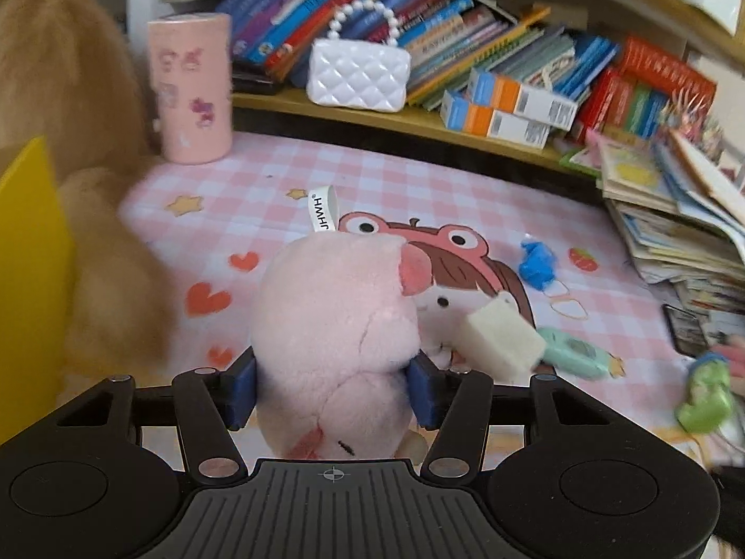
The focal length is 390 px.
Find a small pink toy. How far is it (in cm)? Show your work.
Position in the image: (335, 327)
Opposite edges: (251, 341), (417, 351)
Size in pixels = √((417 − 251)² + (351 − 341)²) = 166 px
Actual size ≈ 5.6 cm
Distance from the camera = focal length × actual size / size in pixels = 390 × 5.6 / 166 = 13.2 cm
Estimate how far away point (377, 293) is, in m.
0.127
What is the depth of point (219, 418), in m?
0.077
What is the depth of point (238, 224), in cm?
33.8
